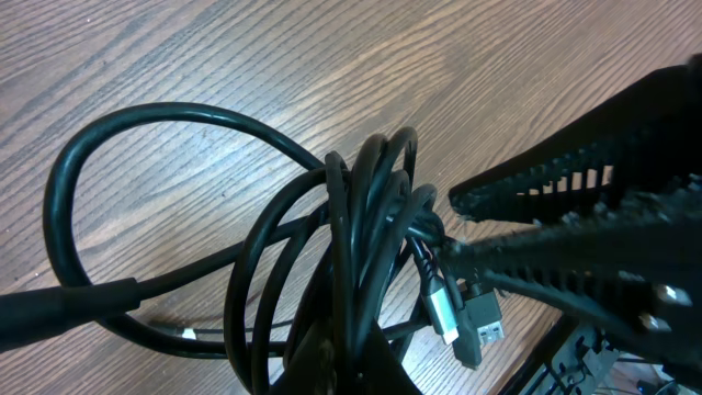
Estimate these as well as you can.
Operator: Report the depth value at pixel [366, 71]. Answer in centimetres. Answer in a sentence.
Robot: The camera is 34.7 centimeters from pixel [366, 71].
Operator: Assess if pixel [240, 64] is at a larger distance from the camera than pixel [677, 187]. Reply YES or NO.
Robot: YES
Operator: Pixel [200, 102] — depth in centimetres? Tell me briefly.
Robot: About 29.6 centimeters from the camera.
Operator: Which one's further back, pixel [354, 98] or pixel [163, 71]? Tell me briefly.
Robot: Pixel [354, 98], I'd say.
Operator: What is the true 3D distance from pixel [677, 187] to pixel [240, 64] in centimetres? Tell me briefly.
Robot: ~30.2 centimeters
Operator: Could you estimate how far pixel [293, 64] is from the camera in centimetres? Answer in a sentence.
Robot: Pixel [293, 64] sits about 32.3 centimeters away.
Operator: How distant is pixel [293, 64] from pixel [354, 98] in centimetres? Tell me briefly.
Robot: About 6.4 centimeters.
